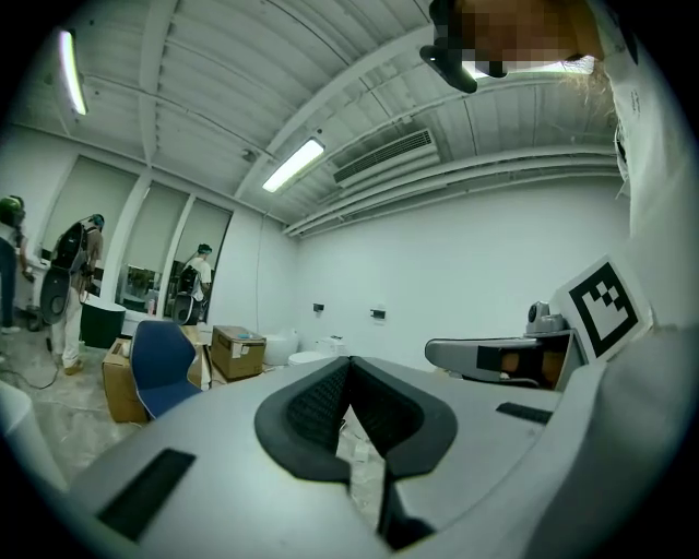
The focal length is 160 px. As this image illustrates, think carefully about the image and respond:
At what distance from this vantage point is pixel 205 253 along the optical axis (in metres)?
2.143

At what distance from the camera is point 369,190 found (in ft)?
6.555

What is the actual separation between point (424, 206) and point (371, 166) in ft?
2.831

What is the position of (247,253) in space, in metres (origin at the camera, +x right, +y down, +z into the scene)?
(-1.932, -0.435, 2.886)

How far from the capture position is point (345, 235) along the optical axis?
9.127 ft

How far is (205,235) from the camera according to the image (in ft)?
7.754

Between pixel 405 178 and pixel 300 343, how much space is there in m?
3.126

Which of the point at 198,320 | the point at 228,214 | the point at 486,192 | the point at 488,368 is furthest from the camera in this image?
the point at 228,214

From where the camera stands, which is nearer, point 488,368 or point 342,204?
point 488,368

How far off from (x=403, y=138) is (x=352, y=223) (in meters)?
1.570

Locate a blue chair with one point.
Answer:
[164, 365]

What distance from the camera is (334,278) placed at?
2.732m

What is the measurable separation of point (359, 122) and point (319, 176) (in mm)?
1044

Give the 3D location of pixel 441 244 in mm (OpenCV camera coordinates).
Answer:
(1090, -381, 1774)

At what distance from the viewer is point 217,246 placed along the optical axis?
2532mm

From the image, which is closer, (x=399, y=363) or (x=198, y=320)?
(x=399, y=363)

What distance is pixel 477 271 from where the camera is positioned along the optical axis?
1.479m

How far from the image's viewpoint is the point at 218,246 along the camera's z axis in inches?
100.10
